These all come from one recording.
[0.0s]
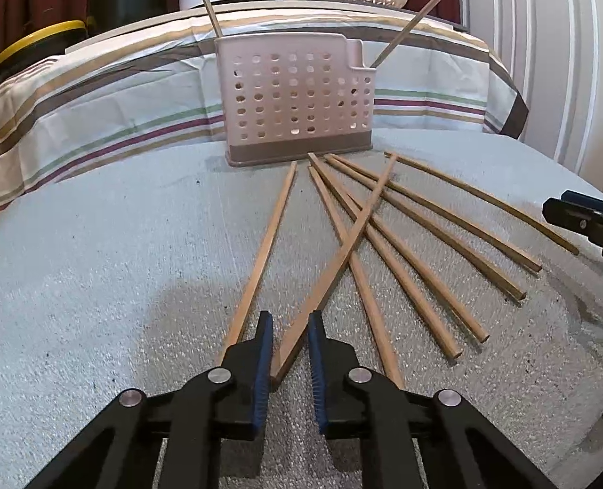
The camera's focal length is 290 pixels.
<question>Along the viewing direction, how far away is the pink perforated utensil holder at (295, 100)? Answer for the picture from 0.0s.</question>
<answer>284 millimeters</answer>
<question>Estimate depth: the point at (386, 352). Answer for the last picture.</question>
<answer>118 millimeters</answer>
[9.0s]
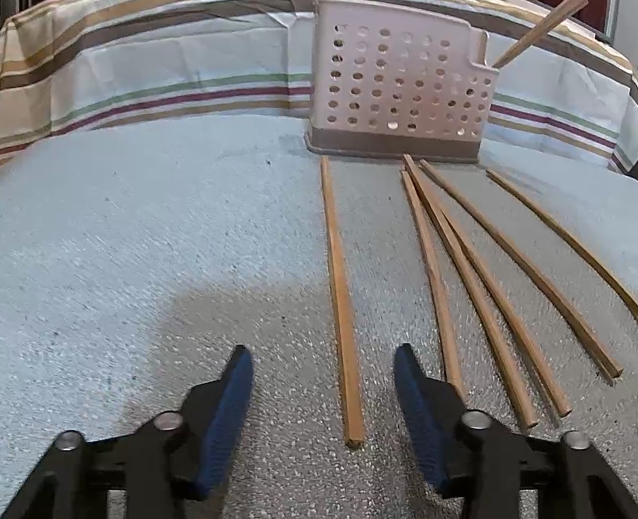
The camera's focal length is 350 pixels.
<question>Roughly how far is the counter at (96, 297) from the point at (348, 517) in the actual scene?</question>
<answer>153 millimeters</answer>
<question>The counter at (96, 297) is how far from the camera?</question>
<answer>154 millimeters</answer>
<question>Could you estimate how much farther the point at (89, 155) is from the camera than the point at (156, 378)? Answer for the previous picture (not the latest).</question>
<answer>316 millimeters</answer>
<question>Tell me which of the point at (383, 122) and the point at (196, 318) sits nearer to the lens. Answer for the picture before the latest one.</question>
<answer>The point at (196, 318)</answer>
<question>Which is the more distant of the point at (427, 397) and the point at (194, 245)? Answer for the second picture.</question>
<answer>The point at (194, 245)</answer>
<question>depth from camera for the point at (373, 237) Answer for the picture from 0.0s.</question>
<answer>186 millimeters</answer>
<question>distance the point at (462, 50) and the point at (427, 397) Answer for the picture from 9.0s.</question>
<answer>301 millimeters</answer>
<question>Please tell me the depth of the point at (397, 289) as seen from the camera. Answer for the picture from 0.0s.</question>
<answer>154 millimeters</answer>
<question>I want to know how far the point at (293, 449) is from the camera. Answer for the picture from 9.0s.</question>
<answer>108 millimeters</answer>
